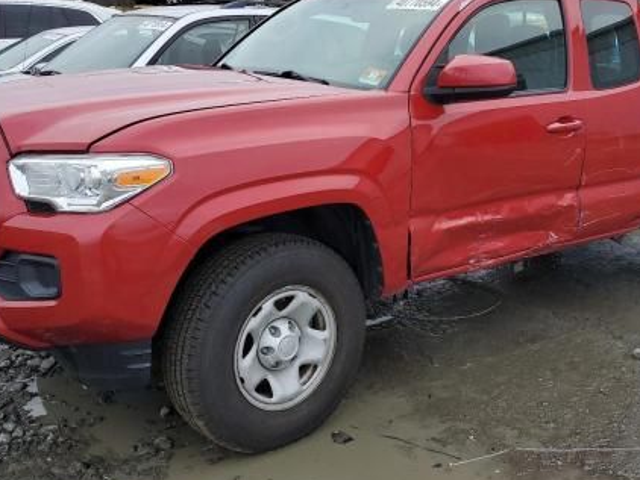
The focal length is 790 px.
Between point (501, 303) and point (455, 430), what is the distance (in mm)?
1669

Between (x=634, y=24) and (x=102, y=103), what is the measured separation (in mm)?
3039

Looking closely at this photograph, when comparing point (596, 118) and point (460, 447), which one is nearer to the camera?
point (460, 447)

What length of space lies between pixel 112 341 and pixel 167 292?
0.25m

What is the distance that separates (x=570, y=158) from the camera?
3909 millimetres

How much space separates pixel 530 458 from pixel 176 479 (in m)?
1.40

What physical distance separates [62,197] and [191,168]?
427 mm

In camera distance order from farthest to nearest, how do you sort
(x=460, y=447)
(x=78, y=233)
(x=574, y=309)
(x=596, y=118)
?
(x=574, y=309)
(x=596, y=118)
(x=460, y=447)
(x=78, y=233)

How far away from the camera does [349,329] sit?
3285mm

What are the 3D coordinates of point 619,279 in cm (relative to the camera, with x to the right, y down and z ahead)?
(209, 28, 543)

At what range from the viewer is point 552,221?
398cm

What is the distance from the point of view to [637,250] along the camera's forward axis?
6.13 metres

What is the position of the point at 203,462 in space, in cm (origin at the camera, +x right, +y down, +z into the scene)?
(-45, 88, 319)

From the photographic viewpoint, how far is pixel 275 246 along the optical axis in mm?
3040

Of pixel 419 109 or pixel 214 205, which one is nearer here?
pixel 214 205

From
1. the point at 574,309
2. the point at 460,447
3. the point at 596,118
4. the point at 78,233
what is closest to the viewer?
the point at 78,233

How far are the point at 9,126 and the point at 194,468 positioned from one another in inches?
57.2

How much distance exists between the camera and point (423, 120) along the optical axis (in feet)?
10.9

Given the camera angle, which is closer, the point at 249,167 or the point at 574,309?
the point at 249,167

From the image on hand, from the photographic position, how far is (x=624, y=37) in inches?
169

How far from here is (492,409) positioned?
360cm

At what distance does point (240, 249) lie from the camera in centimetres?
301

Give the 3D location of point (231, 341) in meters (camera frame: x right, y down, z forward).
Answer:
(-0.32, 0.37, 2.94)
